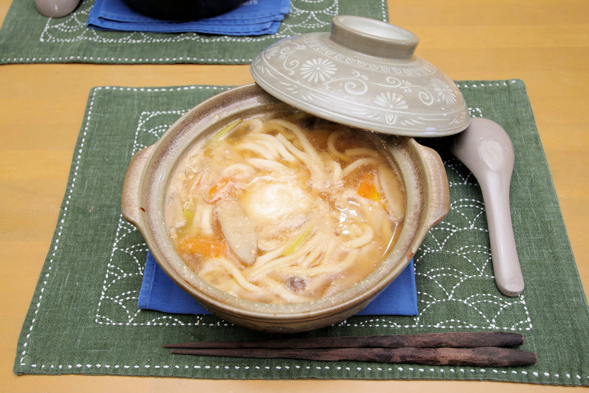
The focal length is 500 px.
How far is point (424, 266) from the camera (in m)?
0.35
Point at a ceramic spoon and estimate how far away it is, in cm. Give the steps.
Location: (496, 194)
Endpoints: (478, 118), (513, 294)
Apparent size = √((513 − 478)² + (294 − 118)²) = 179 px
Real size ≈ 13.2 cm
Distance = focal length × real size ÷ apparent size = 500 × 13.2 ÷ 179 = 36.9 cm
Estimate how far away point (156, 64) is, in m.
0.47
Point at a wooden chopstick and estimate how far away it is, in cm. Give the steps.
Location: (386, 356)
Endpoints: (174, 350), (536, 359)
Apparent size = √((536 − 174)² + (359 − 350)²) = 362 px
Real size ≈ 22.3 cm
Distance = focal length × real size ÷ apparent size = 500 × 22.3 ÷ 362 = 30.8 cm
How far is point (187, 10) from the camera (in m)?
0.48
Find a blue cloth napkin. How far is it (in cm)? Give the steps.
Location: (184, 303)
Endpoints: (139, 291), (415, 298)
Apparent size = √((415 − 139)² + (298 − 291)²) = 276 px
Real size ≈ 18.1 cm
Distance = focal length × real size ÷ apparent size = 500 × 18.1 ÷ 276 = 32.8 cm
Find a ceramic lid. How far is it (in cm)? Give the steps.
Location: (362, 79)
Endpoints: (260, 54), (464, 105)
Apparent size = √((464 − 260)² + (105 − 54)²) = 210 px
Real size ≈ 13.4 cm
Distance = focal length × real size ÷ apparent size = 500 × 13.4 ÷ 210 = 31.9 cm
